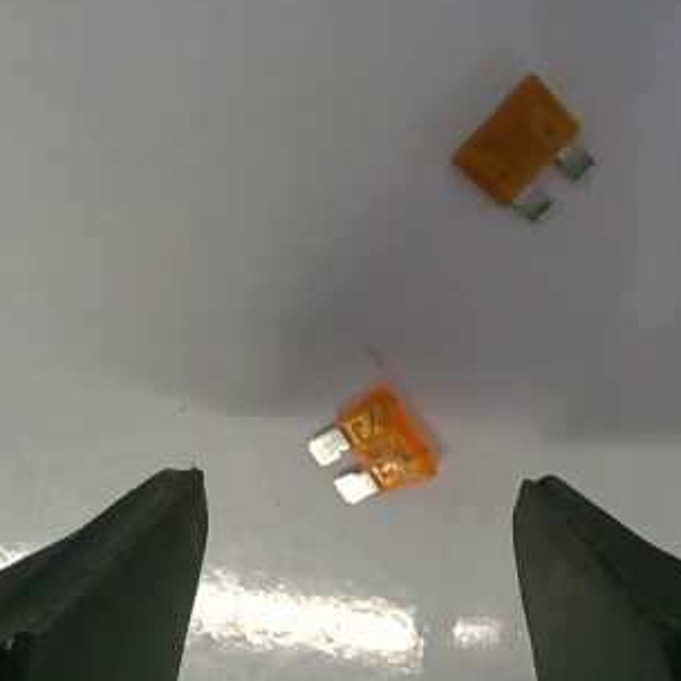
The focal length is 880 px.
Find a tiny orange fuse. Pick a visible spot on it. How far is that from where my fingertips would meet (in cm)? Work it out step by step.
Where the fingertips would meet: pixel (342, 493), depth: about 14.9 cm
Tiny orange fuse: pixel (377, 431), depth: about 16.6 cm
Ahead = object depth - fingertip depth = 16.6 - 14.9 = 1.7 cm
Right of the fingertips: about 0.6 cm
Down from the fingertips: about -1.0 cm
Distance = sqrt(ahead^2 + right^2 + down^2) = sqrt(1.7^2 + 0.6^2 + (-1.0)^2) = 2.1 cm
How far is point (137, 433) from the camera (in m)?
0.169
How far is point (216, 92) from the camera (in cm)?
15.0
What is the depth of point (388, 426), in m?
0.165
